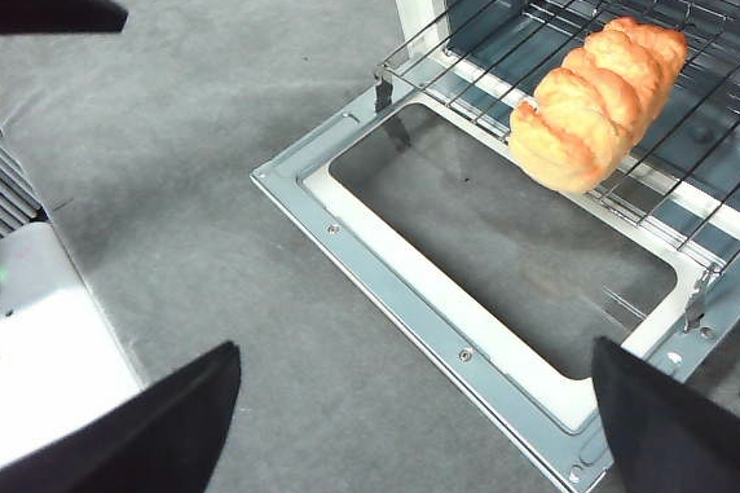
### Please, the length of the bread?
0.103 m

